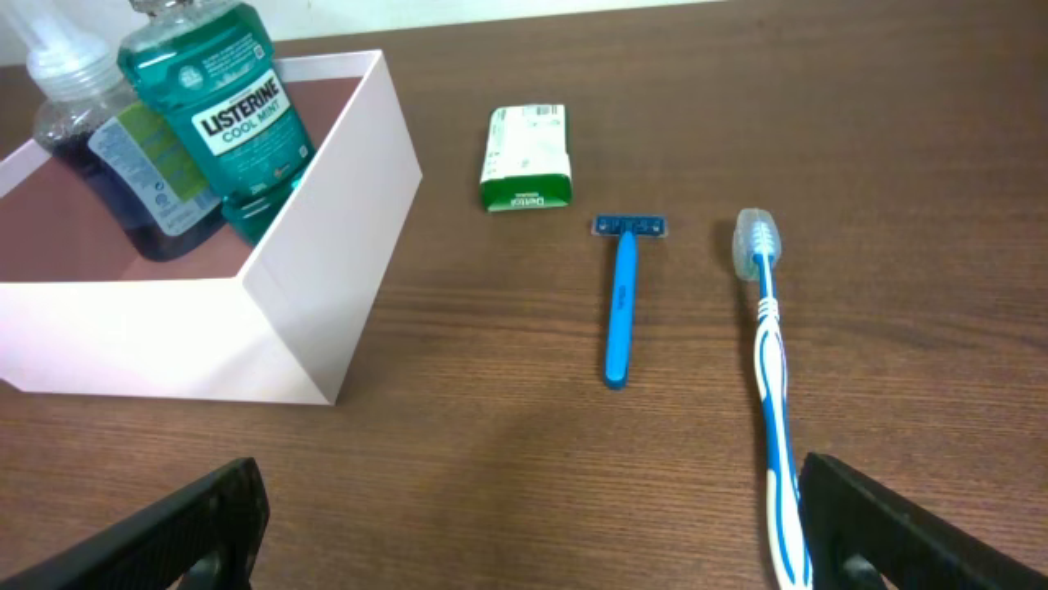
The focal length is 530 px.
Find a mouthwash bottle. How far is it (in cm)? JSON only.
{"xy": [198, 56], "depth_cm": 26.8}
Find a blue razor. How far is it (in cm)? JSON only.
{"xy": [627, 226], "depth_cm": 31.0}
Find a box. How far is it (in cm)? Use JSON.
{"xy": [231, 322], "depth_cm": 21.4}
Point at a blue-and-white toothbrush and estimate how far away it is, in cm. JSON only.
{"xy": [758, 246], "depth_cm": 26.8}
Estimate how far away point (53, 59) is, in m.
0.277
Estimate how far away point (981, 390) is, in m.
0.226
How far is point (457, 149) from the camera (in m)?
0.406
